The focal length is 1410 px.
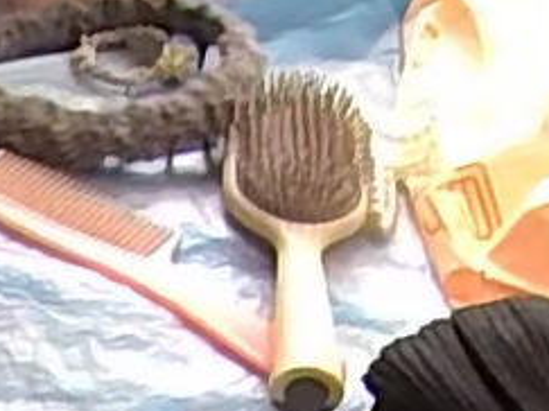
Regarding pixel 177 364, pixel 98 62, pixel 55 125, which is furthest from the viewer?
pixel 98 62

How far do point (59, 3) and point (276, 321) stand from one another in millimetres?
254

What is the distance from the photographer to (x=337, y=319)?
627 mm

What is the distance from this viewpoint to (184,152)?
2.322 ft

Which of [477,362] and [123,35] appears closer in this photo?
[477,362]

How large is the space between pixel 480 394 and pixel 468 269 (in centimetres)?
13.2

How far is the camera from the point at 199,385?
23.52 inches

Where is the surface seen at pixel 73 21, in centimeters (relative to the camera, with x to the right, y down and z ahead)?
(-11.3, -10.4, 78.7)

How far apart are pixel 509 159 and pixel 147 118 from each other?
0.575 ft

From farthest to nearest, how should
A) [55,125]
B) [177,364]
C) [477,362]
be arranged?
1. [55,125]
2. [177,364]
3. [477,362]

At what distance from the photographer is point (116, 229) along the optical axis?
655 millimetres

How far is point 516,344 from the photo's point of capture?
1.783ft

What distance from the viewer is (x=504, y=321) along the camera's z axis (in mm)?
557

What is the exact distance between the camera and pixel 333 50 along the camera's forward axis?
0.823 metres

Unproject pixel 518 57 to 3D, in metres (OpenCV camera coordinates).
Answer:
(0.129, -0.079, 0.768)

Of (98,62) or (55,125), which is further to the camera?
(98,62)

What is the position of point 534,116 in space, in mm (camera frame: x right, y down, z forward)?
(128, -44, 713)

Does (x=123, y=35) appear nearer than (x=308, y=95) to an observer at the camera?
No

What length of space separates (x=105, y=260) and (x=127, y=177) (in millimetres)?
75

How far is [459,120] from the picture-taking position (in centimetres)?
74.3

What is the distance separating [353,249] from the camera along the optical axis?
662 millimetres

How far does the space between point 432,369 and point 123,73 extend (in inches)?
11.90

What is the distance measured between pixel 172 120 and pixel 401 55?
0.180 meters
